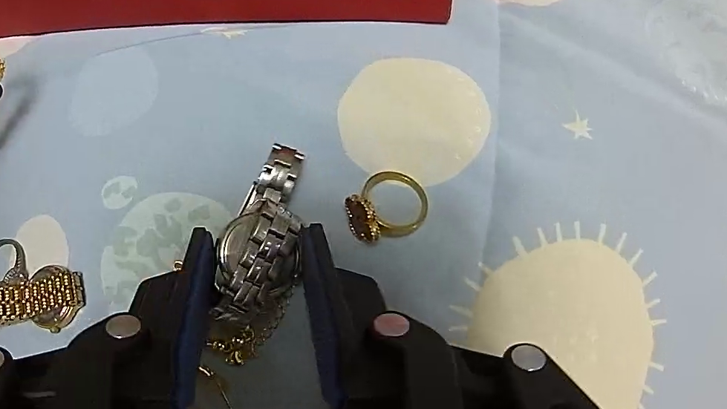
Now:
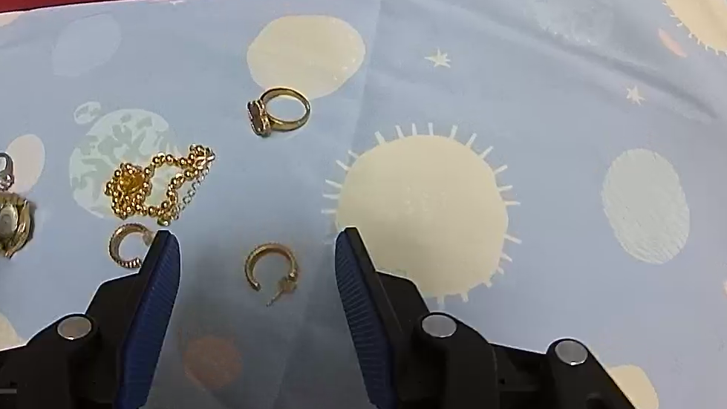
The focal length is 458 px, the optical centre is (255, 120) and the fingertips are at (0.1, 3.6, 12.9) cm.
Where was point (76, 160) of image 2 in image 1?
[109, 262]
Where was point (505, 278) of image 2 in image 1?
out of view
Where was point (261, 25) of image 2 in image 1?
[352, 73]
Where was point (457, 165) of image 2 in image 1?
[607, 281]
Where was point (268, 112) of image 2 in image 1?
[375, 211]
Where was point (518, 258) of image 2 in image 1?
[659, 388]
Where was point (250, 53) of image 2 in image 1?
[341, 116]
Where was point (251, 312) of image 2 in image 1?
out of view
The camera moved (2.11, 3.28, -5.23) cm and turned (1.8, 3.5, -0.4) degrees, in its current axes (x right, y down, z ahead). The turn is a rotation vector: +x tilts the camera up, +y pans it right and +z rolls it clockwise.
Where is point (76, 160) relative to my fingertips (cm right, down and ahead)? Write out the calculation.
Match in image 1: (109, 262)
Lens distortion: noticeable, but triangulation still works here
Without the rotation = (109, 262) rotated by (-1.8, -3.5, 0.4) degrees = (75, 280)
Parallax in y = 280 - 160 = 120 px
Pixels from centre = 280 - 120 = 160 px
Depth = (focal length * move down - pixels from centre * move ahead) / parallax = (458 * 3.28 - 160 * (-5.23)) / 120 = (1502.24 - (-836.8)) / 120 = 2339.04 / 120 = 19.5 cm
Right of the camera: about -8.0 cm
Down from the camera: about 1.8 cm
Offset = (right, down, depth) - fingertips = (-8.0, 1.8, 19.5) - (0.1, 3.6, 12.9) = (-8.1, -1.8, 6.6) cm
Would the fingertips close on that exact spot? no
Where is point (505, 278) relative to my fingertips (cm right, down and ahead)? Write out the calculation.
Match in image 1: out of view, so can't triangulate
Depth: about 12.7 cm
Right of the camera: about 8.2 cm
Down from the camera: about 5.2 cm
Offset = (right, down, depth) - fingertips = (8.2, 5.2, 12.7) - (0.1, 3.6, 12.9) = (8.1, 1.6, -0.2) cm
Would the fingertips close on that exact spot? no
